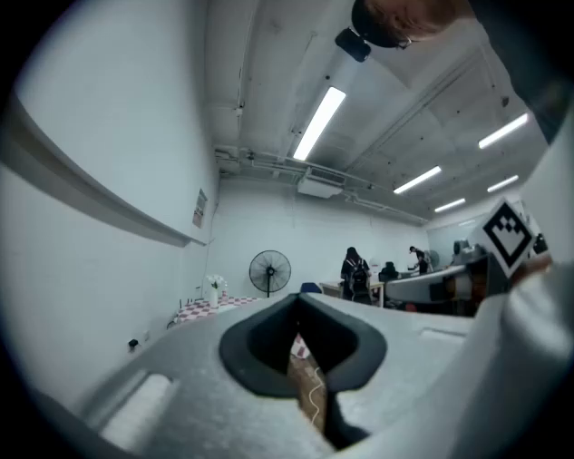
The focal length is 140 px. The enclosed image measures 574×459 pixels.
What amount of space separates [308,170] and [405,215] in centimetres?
436.4

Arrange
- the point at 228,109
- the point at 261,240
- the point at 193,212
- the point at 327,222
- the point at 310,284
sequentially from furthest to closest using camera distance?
the point at 327,222 > the point at 261,240 > the point at 310,284 > the point at 193,212 > the point at 228,109

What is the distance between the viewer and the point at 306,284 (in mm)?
2420

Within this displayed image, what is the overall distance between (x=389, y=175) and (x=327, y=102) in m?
3.06

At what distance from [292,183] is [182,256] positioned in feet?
8.53

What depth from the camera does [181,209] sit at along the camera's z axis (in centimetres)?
135.2

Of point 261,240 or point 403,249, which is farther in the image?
point 403,249

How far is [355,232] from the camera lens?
342.6 cm

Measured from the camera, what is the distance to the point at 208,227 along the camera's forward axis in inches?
93.65

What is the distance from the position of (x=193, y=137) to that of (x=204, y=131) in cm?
34.1

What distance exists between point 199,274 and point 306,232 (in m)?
2.29

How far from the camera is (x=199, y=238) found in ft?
6.57

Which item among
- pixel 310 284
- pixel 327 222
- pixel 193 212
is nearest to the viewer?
pixel 193 212

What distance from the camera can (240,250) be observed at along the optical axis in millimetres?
2614

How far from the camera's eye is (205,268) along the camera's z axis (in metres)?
2.35

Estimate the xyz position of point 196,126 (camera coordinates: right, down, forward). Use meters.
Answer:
(-1.088, -1.209, 1.226)

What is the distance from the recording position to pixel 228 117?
5.017 ft

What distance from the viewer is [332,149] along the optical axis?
95.37 inches

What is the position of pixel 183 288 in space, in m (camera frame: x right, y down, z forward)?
(-1.473, 0.847, 1.616)

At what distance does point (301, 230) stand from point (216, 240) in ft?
5.89

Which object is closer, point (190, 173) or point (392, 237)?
point (190, 173)

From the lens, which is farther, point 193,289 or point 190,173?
point 193,289

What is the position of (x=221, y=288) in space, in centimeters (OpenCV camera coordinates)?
(-121.7, 110.5, 231.6)
